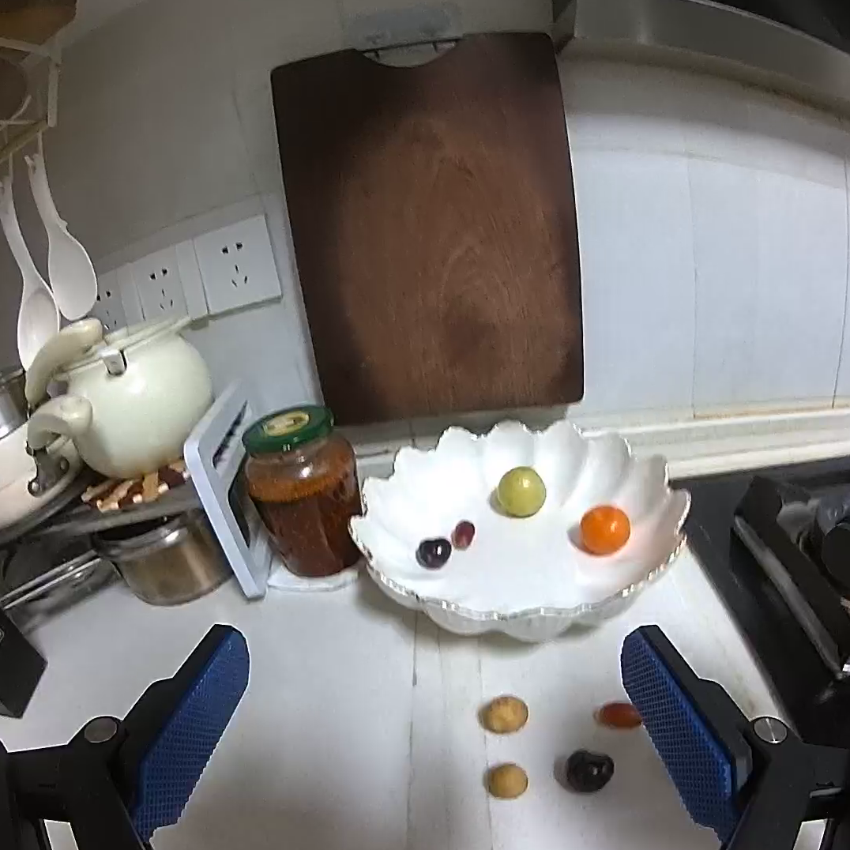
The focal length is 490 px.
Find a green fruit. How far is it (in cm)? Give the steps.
Location: (521, 491)
Endpoints: (501, 512), (539, 475)
Apparent span = √((539 - 501)² + (512 - 475)²) = 53 px
Physical span ≈ 5.1 cm
Depth = focal length × physical span / apparent span = 490 × 5.1 / 53 = 47.2 cm
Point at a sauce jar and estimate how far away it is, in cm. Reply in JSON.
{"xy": [304, 503], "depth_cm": 39.6}
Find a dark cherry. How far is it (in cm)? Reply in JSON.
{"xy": [434, 552], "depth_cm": 42.0}
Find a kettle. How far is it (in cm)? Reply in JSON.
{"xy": [141, 400], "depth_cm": 35.9}
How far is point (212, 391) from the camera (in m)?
0.436
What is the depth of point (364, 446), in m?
0.551
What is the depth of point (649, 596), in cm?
37.1
